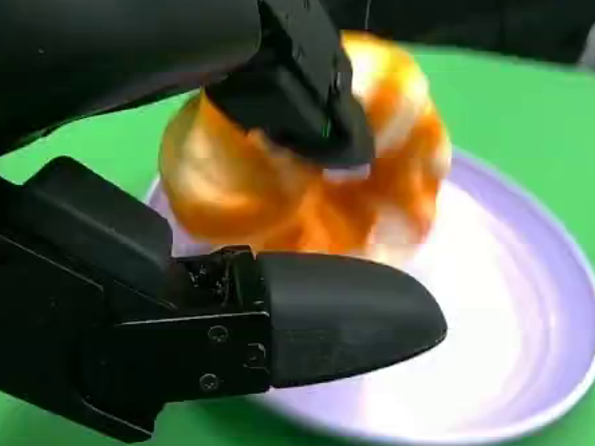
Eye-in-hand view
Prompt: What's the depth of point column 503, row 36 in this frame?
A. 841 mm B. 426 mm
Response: A

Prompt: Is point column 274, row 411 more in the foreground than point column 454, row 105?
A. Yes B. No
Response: A

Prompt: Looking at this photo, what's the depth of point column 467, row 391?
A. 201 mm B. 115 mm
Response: A

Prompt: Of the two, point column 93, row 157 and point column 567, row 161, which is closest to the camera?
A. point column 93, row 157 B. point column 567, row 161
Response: A

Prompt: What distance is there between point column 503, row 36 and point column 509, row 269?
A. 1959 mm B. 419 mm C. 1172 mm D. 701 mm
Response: D

